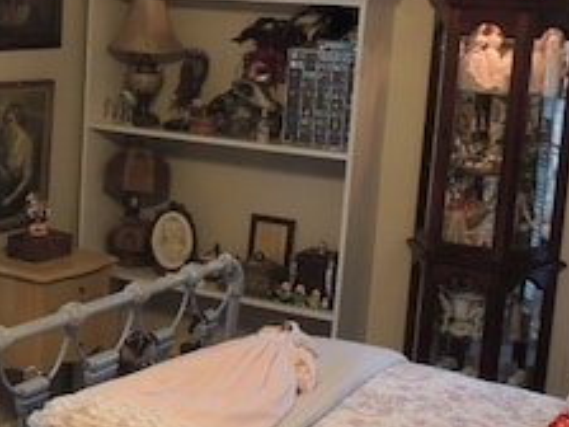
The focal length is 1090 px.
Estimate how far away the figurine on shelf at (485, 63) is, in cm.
364.3
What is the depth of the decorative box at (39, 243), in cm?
397.4
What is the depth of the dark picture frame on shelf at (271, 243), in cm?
428.1
